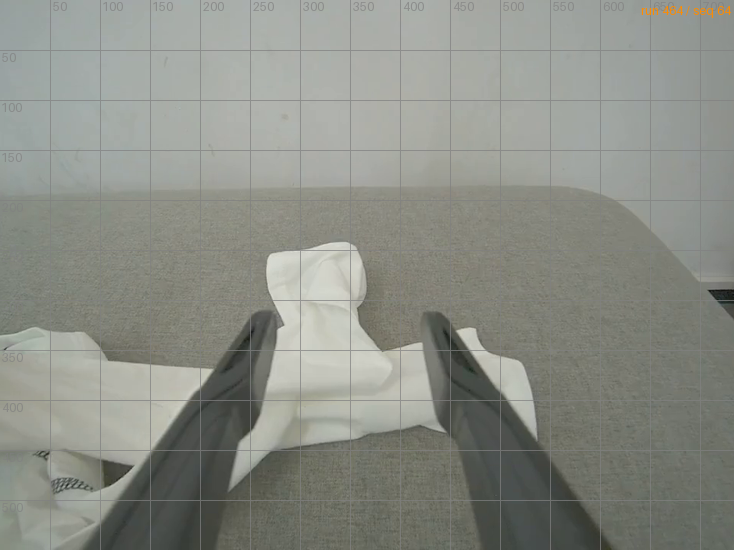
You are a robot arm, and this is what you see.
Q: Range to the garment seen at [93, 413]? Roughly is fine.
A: 20 centimetres from the camera.
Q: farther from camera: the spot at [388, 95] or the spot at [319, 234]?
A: The spot at [388, 95] lies farther out.
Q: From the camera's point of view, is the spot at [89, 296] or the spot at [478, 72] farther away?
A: That's the spot at [478, 72].
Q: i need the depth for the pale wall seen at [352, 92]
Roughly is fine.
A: Somewhere near 52 centimetres.
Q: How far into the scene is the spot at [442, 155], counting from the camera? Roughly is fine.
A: Depth: 59 centimetres.
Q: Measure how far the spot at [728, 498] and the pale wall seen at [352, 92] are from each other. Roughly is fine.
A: Just about 54 centimetres.
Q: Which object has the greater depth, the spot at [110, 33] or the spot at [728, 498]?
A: The spot at [110, 33].
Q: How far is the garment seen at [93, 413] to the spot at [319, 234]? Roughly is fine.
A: About 24 centimetres, straight-line.
